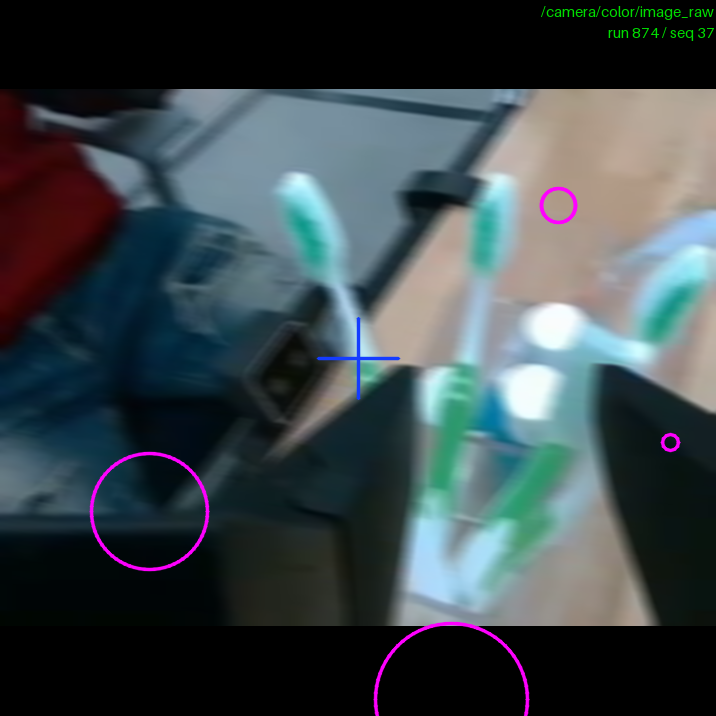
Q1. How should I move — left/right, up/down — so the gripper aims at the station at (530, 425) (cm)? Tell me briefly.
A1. Just 1.8 cm to the right and 6.4 cm down.

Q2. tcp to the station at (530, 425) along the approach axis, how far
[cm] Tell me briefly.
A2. 8.5 cm from the fingertips.

